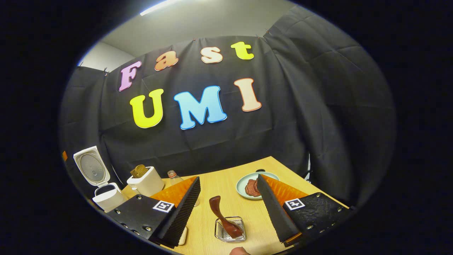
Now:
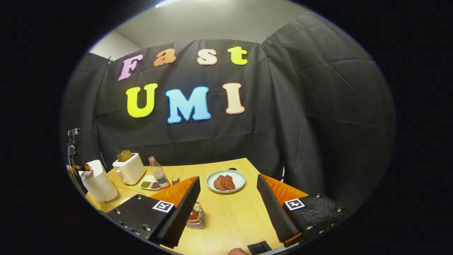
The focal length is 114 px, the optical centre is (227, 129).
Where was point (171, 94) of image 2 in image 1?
[179, 97]
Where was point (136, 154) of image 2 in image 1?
[152, 168]
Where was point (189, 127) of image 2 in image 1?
[205, 131]
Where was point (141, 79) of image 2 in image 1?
[144, 86]
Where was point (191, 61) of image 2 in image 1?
[195, 61]
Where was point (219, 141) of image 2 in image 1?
[240, 142]
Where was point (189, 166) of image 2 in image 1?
[212, 174]
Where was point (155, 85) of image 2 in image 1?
[161, 90]
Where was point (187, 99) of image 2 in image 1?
[199, 101]
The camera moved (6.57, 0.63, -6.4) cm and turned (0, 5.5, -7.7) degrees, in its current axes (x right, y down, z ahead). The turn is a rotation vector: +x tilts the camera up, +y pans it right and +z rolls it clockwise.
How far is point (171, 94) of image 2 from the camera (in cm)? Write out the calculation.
Match in image 1: (179, 97)
Lens distortion: too large to triangulate
Depth by eye: about 79.7 cm
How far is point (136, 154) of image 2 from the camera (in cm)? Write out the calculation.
Match in image 1: (152, 168)
Lens distortion: too large to triangulate
Depth by eye: about 54.7 cm
